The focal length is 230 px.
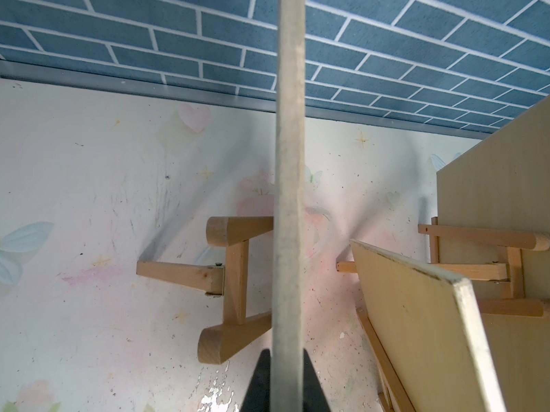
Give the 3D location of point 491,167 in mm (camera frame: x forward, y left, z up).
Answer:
(326, -313, 52)

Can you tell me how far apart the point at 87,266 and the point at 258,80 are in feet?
1.257

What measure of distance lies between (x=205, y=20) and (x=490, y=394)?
0.417 meters

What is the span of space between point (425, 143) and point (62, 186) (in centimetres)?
70.5

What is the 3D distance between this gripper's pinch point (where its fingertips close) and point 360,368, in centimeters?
43.4

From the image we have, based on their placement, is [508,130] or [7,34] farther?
[7,34]

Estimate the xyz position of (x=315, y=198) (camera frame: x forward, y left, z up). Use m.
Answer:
(0.451, -0.079, 0.011)

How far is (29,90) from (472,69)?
70.3 centimetres

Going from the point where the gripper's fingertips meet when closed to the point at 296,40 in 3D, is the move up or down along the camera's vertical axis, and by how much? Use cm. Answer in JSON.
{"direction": "up", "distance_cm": 10.8}

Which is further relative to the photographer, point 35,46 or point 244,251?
point 35,46

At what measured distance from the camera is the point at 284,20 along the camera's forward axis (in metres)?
0.082

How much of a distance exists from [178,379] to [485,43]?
662 mm

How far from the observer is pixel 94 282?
0.334 metres

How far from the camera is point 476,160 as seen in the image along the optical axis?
358 millimetres

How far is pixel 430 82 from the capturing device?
43.4cm

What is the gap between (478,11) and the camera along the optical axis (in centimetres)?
30.9

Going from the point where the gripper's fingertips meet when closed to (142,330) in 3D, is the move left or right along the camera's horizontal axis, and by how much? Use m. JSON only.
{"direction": "left", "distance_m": 0.198}

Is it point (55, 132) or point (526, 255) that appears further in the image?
point (55, 132)

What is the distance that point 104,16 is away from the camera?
0.309 m

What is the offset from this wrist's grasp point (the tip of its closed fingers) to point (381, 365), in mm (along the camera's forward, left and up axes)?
(203, -141, -145)

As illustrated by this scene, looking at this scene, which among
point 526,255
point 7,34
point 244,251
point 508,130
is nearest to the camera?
point 244,251

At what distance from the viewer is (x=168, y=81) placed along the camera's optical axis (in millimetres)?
421

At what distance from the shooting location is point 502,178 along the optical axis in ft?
0.995

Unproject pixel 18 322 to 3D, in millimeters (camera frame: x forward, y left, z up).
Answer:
(306, 337, -144)

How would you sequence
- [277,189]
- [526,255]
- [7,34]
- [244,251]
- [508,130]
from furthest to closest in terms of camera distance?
[7,34] > [508,130] > [526,255] > [244,251] > [277,189]

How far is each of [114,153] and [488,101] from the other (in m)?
0.731

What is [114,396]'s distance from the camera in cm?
31.6
